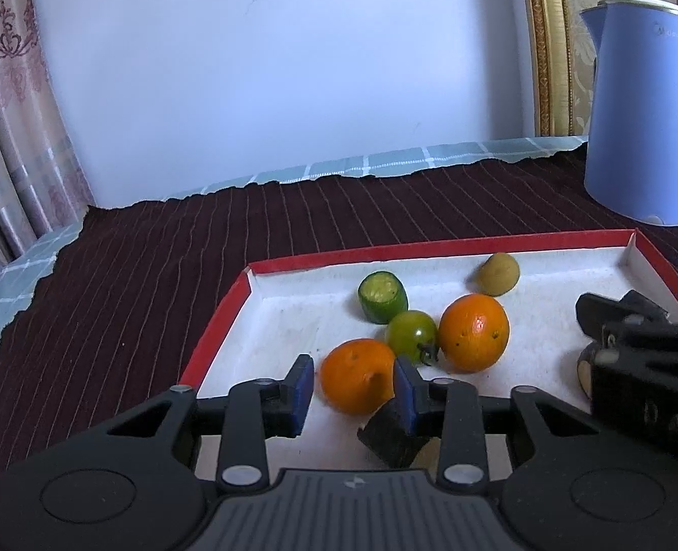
Operator: What's the distance from my viewpoint to point (295, 93) in inches?
Robot: roughly 29.7 in
Operator: I need to know which is nearer the camera, point (568, 106) or point (424, 391).
Robot: point (424, 391)
Operator: What's the camera's distance to point (463, 433) in inches?
Robot: roughly 2.9 in
